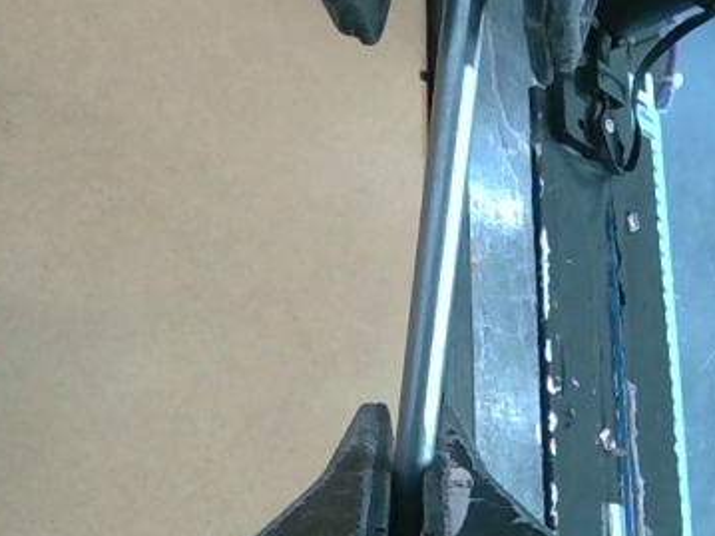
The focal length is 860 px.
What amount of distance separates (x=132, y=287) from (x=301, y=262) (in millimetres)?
63

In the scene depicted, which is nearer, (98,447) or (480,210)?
(98,447)

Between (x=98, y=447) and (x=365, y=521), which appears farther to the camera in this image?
(x=98, y=447)

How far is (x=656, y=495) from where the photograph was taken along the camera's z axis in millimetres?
441

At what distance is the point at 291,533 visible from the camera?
0.292ft

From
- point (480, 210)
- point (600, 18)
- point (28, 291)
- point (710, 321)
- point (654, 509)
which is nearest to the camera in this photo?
point (28, 291)

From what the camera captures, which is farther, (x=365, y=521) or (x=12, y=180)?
(x=12, y=180)

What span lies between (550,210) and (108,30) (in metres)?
0.245

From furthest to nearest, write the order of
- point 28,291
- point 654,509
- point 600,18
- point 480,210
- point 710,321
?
point 710,321, point 600,18, point 654,509, point 480,210, point 28,291

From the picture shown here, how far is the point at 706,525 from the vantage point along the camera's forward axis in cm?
47.1

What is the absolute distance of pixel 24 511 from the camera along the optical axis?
0.690 ft

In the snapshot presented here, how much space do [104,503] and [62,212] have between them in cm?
7.7

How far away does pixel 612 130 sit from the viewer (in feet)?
1.534

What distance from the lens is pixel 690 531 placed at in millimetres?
458

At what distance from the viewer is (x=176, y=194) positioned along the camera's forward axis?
0.261 meters

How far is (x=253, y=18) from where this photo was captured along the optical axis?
0.299 meters

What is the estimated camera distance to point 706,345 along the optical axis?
516 millimetres

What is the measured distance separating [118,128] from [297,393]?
0.096m

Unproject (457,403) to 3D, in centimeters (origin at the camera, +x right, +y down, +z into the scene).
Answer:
(4.2, 5.6, 35.4)

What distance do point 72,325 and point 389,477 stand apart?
14.6cm

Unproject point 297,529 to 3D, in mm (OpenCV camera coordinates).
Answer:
(-6, 27, 90)

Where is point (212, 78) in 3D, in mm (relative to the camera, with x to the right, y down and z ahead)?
(-45, -60, 281)

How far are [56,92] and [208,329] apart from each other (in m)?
0.077
